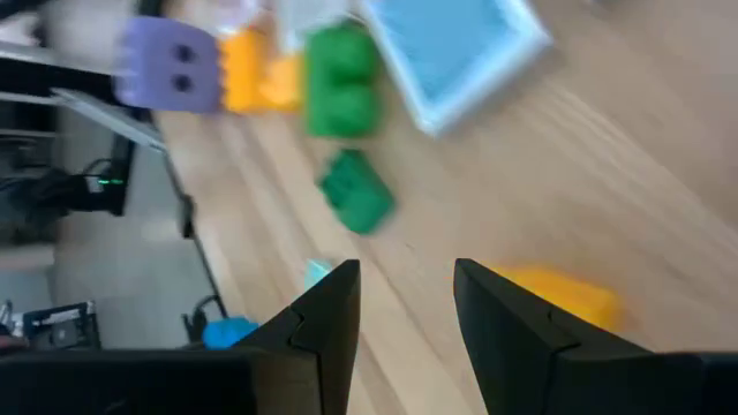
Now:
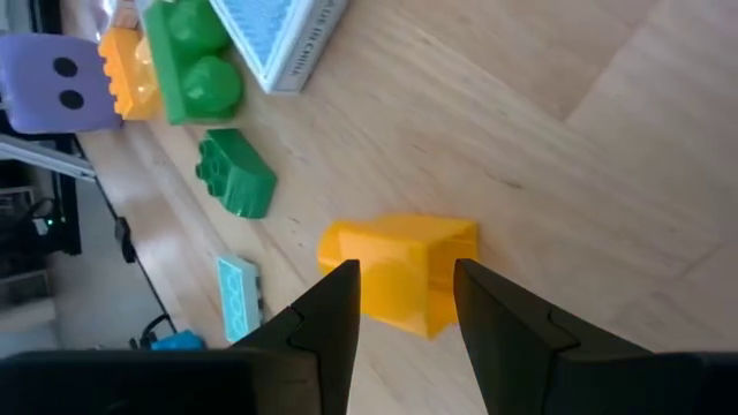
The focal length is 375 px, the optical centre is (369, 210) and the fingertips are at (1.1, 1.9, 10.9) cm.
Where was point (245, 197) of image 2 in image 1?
[360, 214]
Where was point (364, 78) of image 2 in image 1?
[527, 142]
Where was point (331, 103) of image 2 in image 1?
[482, 153]
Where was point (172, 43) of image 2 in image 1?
[329, 66]
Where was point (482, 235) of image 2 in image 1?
[620, 305]
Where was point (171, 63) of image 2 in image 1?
[320, 82]
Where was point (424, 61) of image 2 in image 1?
[596, 142]
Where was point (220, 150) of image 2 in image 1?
[350, 168]
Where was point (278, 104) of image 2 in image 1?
[420, 140]
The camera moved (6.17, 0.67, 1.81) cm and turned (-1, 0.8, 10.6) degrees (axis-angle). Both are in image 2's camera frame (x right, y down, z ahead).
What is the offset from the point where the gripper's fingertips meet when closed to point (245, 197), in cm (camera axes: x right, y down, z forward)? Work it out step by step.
Same point in image 1: (360, 214)
Lens distortion: small
Corrected for the turn = (360, 214) rotated by (1, -0.8, -10.6) degrees = (355, 210)
Disparity in x = 355 - 245 = 110 px
Pixels from centre = 355 - 369 = -14 px
Depth = (focal length * move right - pixels from centre * move ahead) / disparity = (375 * 6.17 - (-14) * 1.81) / 110 = (2313.75 - (-25.34)) / 110 = 2339.09 / 110 = 21.3 cm
Right of the camera = (x - centre x) * depth / focal length = (245 - 369) * 21.3 / 375 = -7.0 cm
Down from the camera = (y - centre y) * depth / focal length = (197 - 210) * 21.3 / 375 = -0.7 cm
Offset = (right, down, depth) - fingertips = (-7.0, -0.7, 21.3) - (1.1, 1.9, 10.9) = (-8.1, -2.6, 10.4) cm
If I closed now, would that point be between the fingertips? no
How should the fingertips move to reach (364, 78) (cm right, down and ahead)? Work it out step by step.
Same point in image 1: (527, 142)
Lens distortion: small
Corrected for the turn = (527, 142) rotated by (1, -0.8, -10.6) degrees = (506, 108)
Disparity in x = 506 - 364 = 142 px
Pixels from centre = 506 - 369 = 137 px
Depth = (focal length * move right - pixels from centre * move ahead) / disparity = (375 * 6.17 - 137 * 1.81) / 142 = (2313.75 - 247.97) / 142 = 2065.78 / 142 = 14.5 cm
Right of the camera = (x - centre x) * depth / focal length = (364 - 369) * 14.5 / 375 = -0.2 cm
Down from the camera = (y - centre y) * depth / focal length = (78 - 210) * 14.5 / 375 = -5.1 cm
Offset = (right, down, depth) - fingertips = (-0.2, -5.1, 14.5) - (1.1, 1.9, 10.9) = (-1.3, -7.0, 3.6) cm
If I closed now, would that point be between the fingertips? no
